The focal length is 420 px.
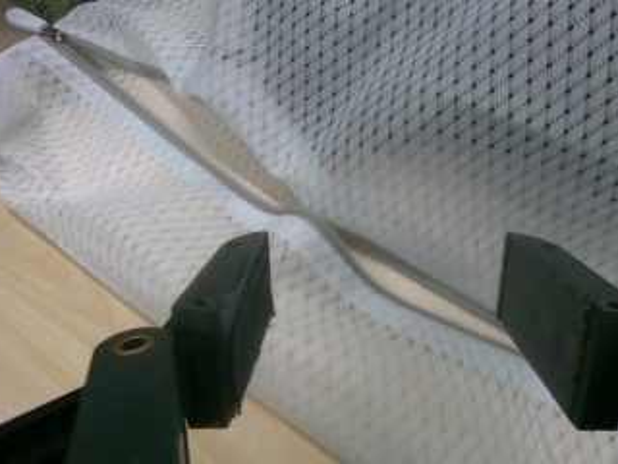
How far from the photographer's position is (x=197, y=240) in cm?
17.8

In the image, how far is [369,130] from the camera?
169 millimetres

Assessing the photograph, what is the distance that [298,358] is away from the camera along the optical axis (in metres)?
0.154

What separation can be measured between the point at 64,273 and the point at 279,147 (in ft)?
0.366

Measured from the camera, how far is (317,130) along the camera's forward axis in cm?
18.6

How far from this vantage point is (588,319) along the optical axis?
0.067 m

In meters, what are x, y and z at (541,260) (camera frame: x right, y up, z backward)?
(0.048, -0.006, -0.082)

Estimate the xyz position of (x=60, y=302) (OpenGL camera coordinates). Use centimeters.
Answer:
(-10.7, -3.1, -19.0)

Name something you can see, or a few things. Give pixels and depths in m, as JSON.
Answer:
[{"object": "pale zipper", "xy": [325, 232], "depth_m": 0.173}]

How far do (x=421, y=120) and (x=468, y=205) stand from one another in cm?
3.8

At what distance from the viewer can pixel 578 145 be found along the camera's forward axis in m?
0.136

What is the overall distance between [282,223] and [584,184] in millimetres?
115

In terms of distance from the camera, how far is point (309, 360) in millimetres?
153

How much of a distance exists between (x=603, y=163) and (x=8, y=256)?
25.1 cm

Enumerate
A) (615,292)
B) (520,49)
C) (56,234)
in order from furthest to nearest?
(56,234) → (520,49) → (615,292)

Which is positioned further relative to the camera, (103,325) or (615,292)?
(103,325)

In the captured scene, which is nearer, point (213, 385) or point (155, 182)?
point (213, 385)

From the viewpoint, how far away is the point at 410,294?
17.4 centimetres
